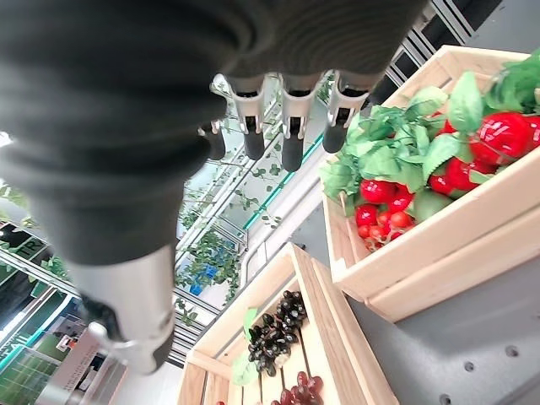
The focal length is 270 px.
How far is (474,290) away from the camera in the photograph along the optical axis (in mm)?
310

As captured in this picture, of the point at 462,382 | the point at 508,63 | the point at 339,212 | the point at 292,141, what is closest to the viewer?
the point at 292,141

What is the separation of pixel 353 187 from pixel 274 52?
0.414 m

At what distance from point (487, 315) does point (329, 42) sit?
0.347 meters

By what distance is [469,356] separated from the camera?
276 mm

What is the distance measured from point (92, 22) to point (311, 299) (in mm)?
364

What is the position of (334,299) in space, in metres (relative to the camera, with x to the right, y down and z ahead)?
(0.121, 0.133, 0.419)

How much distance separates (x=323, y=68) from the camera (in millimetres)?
82

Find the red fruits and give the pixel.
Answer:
(499, 136)

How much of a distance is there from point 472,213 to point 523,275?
0.104 m

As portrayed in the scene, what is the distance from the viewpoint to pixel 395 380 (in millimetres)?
321

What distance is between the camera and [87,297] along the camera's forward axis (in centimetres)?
6.8

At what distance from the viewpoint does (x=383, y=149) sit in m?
0.329

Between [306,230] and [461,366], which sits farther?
[306,230]

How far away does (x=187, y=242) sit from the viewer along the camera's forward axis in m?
1.111

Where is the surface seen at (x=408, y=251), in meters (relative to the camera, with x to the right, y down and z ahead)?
(0.163, 0.039, 0.289)

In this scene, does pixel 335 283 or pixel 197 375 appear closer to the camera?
pixel 335 283

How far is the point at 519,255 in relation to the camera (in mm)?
279
